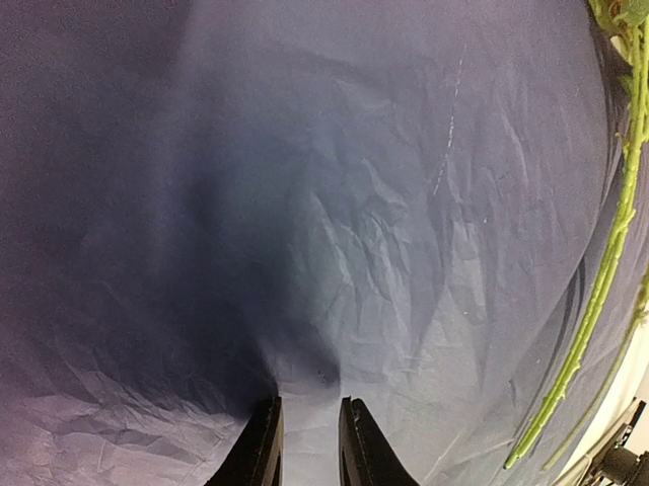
In camera coordinates, the surface at x=95, y=145 has a depth of 6.3 cm.
In camera coordinates, the surface at x=195, y=295 has a depth of 7.8 cm.
In camera coordinates, the surface at x=444, y=71 has a depth of 9.5 cm.
In camera coordinates, the surface at x=456, y=307 has a depth of 11.5 cm.
In camera coordinates, the surface at x=331, y=208 has a depth of 8.8 cm.
In camera coordinates, the surface at x=504, y=455 has a depth of 17.3 cm.
